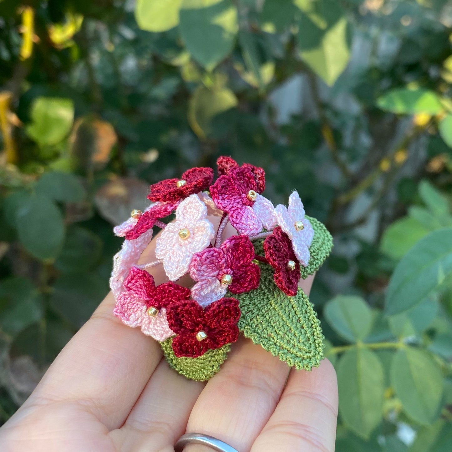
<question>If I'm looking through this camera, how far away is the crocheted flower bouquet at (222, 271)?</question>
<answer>0.154 m</answer>
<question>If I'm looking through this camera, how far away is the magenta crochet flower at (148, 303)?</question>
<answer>0.156 m</answer>
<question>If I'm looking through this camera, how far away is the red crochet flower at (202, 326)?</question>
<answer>0.151 m</answer>
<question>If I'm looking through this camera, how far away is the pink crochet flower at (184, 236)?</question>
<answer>0.156 m</answer>
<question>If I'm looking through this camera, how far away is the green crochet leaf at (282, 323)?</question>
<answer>0.153 m</answer>
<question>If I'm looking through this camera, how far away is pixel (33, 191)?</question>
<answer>0.182 m</answer>
